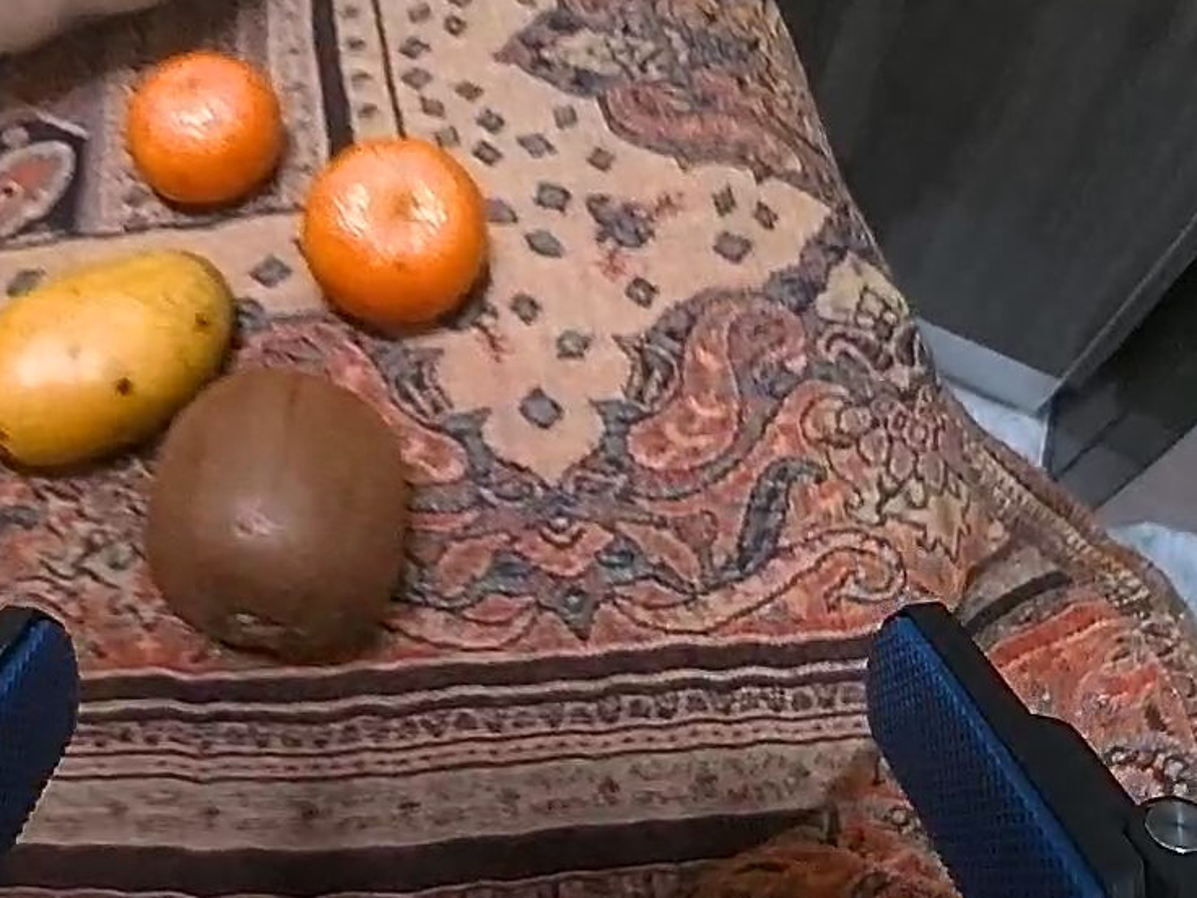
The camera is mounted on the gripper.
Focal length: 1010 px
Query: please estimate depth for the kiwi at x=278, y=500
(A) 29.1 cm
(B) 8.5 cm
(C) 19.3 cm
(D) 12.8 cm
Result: (C) 19.3 cm
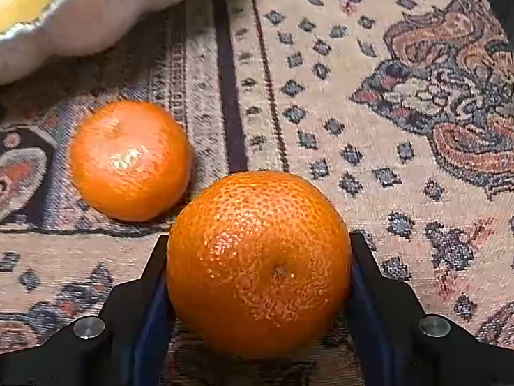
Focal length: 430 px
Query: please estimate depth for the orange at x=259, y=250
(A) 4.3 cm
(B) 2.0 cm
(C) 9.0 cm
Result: (C) 9.0 cm
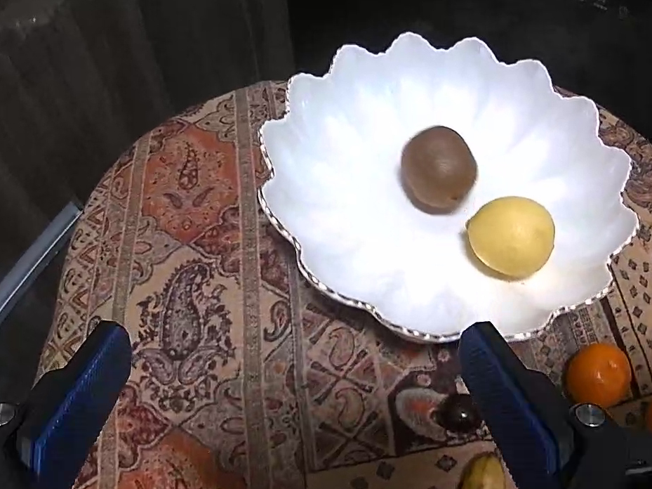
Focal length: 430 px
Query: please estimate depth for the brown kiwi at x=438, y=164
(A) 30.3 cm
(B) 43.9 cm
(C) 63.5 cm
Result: (A) 30.3 cm
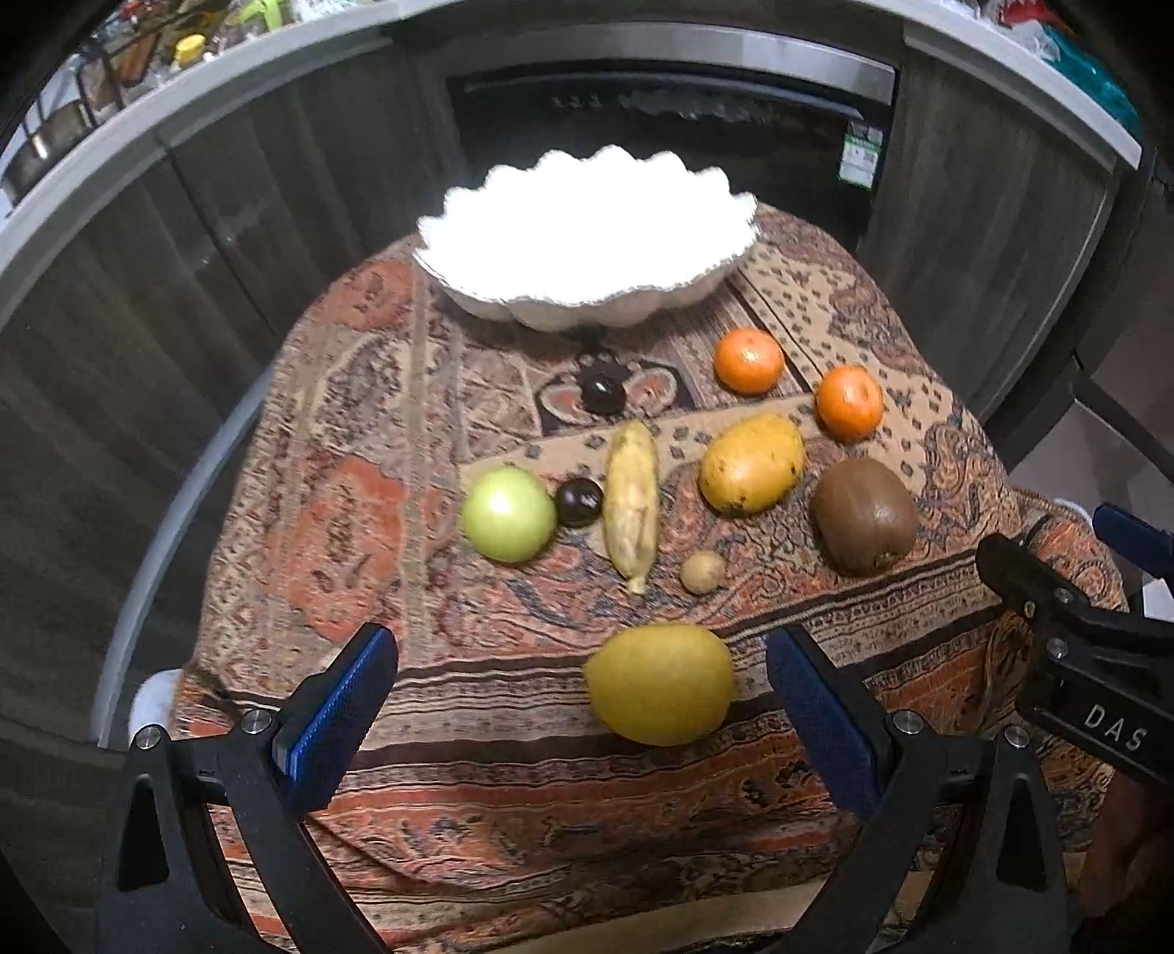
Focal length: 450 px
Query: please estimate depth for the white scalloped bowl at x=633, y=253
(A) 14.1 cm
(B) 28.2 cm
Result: (B) 28.2 cm
